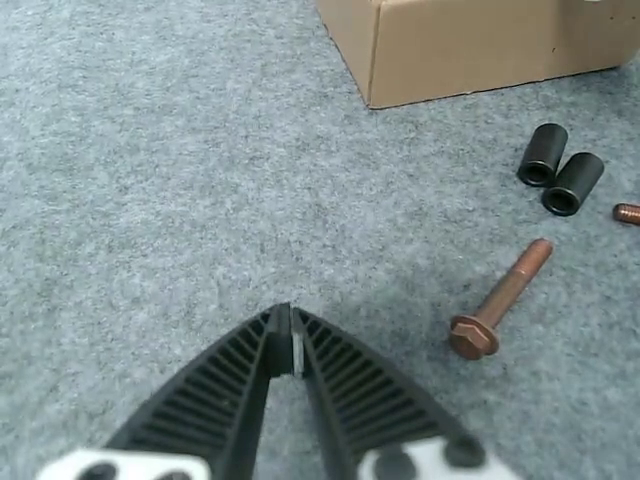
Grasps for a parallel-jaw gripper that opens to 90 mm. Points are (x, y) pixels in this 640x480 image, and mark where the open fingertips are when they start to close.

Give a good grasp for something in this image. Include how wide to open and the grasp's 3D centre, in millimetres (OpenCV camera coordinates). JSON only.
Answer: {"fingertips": [[500, 150], [612, 202]], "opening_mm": 63, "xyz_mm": [129, -36, 248]}

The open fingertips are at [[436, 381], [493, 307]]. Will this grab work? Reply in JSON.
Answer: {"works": true}

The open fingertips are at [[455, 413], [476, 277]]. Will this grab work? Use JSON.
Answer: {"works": false, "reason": "blocked"}

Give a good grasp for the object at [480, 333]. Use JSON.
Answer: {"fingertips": [[406, 301], [536, 384]]}

